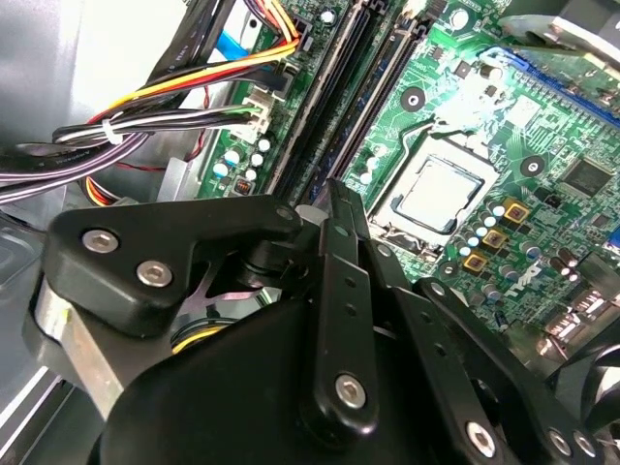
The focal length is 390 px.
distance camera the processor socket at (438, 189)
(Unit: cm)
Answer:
around 20.5 cm
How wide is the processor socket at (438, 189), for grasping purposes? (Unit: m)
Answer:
around 0.065 m
